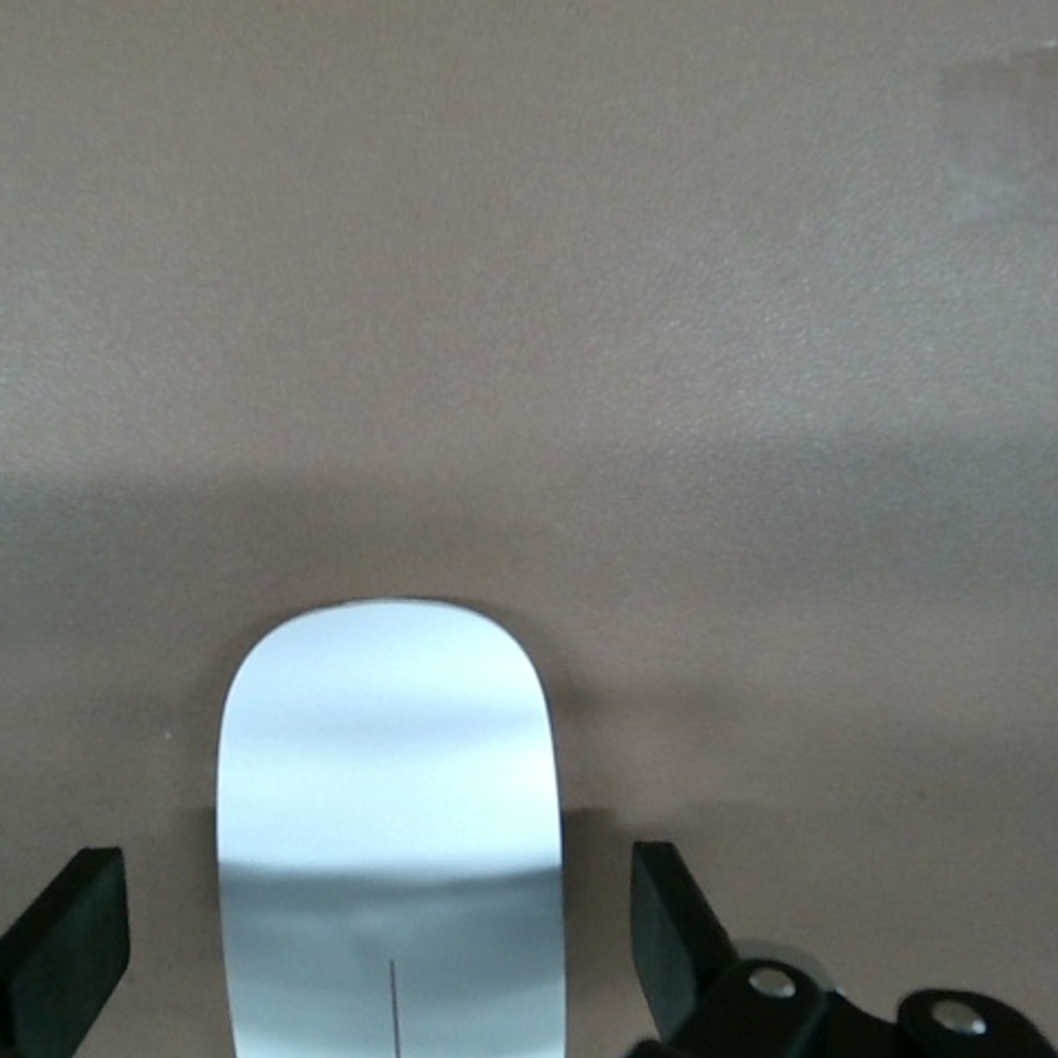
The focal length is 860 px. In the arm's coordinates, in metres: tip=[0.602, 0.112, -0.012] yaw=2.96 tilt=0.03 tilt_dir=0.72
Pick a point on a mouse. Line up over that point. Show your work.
Mouse: at (386, 816)
Spot straight below the gripper: (383, 861)
Error right in the picture ≈ 0.001 m
Error up in the picture ≈ 0.014 m
Picture right, in the arm's axes = (cos(yaw), sin(yaw)) = (cos(2.96), sin(2.96)) = (-0.984, 0.181)
Picture up, in the arm's axes = (-sin(yaw), cos(yaw)) = (-0.181, -0.984)
Move = error right * picture right + error up * picture up = 0.001 * (-0.984, 0.181) + 0.014 * (-0.181, -0.984) = (-0.004, -0.014) m
New position = tip + move = (0.602, 0.112) + (-0.004, -0.014) = (0.598, 0.098) m
Length of the move = sqrt((-0.004)^2 + (-0.014)^2) = 0.015 m
Already lined up (within 0.02 m)? 0.015 < 0.02, so yes
